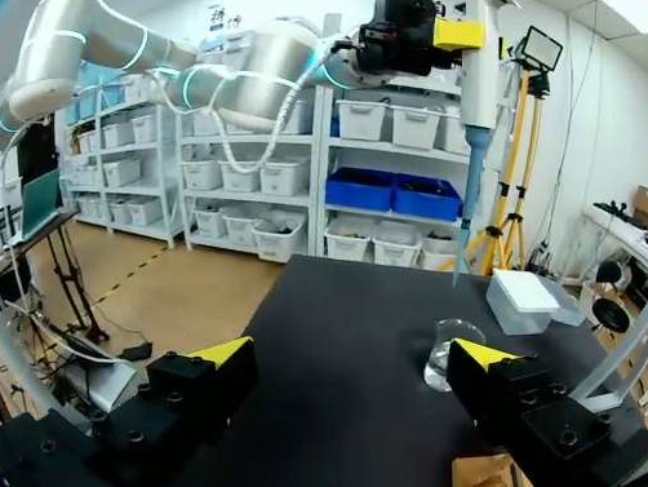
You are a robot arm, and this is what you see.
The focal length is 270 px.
How far does the camera sit from the surface at <146, 207> (metres)? Just the number.
2.32
Could you tell me how far apart the surface at <545, 114> and the surface at <231, 51> really are (metres)? Just the number.
2.51
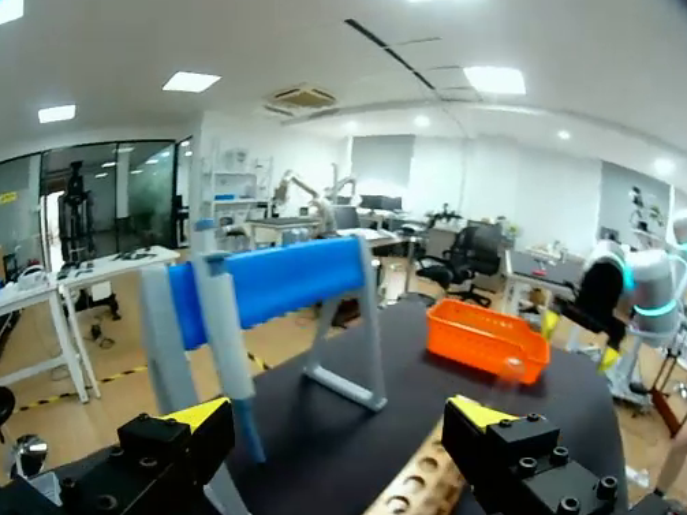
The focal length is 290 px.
How far does the camera sit from the pipette at <221, 343> (metres)? Just the number.
0.20
Could you tell me how far apart the pipette at <221, 343> and the surface at <512, 344> really are (metres)? Just the number.
0.53
